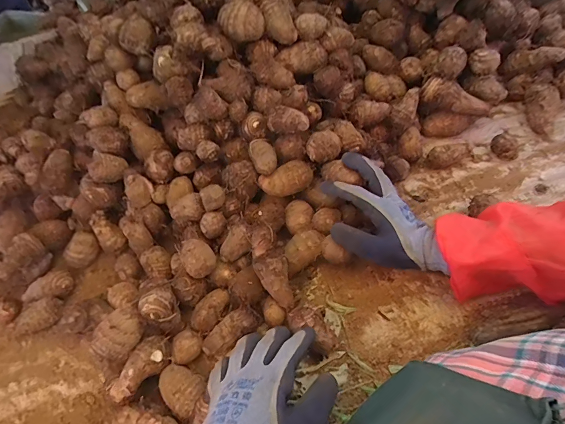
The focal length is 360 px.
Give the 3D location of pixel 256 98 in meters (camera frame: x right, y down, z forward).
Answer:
(-0.036, -0.154, 0.494)

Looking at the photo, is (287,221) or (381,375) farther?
(287,221)

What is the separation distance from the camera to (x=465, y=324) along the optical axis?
1.395ft

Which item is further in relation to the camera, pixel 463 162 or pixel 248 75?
pixel 463 162

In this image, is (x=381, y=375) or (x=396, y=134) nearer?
(x=381, y=375)

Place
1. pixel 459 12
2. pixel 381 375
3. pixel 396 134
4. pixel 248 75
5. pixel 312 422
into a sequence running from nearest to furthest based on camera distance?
pixel 312 422 < pixel 381 375 < pixel 248 75 < pixel 396 134 < pixel 459 12

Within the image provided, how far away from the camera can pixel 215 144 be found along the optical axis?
474 mm

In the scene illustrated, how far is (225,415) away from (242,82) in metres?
0.379

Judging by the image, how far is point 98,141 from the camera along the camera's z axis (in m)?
0.476

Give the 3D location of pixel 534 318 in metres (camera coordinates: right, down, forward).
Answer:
(0.272, 0.116, 0.395)

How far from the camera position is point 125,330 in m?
0.388

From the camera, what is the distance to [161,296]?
396mm

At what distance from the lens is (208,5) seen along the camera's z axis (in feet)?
1.644

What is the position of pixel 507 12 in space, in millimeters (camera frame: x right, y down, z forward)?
(350, -309, 566)

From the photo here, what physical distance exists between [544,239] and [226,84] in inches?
15.63

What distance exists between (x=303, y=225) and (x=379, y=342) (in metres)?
0.165

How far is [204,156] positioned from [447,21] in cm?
44.9

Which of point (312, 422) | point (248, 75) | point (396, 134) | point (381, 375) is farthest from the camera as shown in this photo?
point (396, 134)

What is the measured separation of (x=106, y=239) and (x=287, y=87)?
0.328m

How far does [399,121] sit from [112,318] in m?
0.453

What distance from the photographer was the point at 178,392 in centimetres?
38.2

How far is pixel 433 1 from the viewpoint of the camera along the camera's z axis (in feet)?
1.916

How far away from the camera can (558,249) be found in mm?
355
